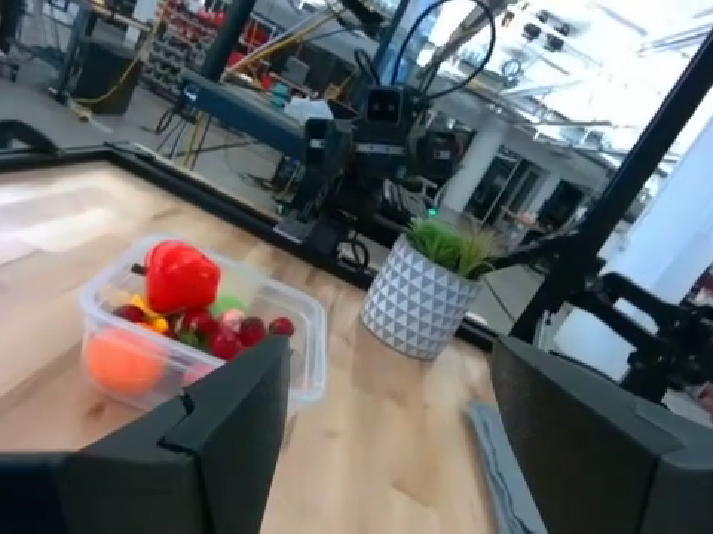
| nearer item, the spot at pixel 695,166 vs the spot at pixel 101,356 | spot at pixel 101,356 |
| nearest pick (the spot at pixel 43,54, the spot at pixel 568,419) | spot at pixel 568,419 |
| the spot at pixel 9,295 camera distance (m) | 0.32 |
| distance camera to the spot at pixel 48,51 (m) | 3.64 |
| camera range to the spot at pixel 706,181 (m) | 3.18 |
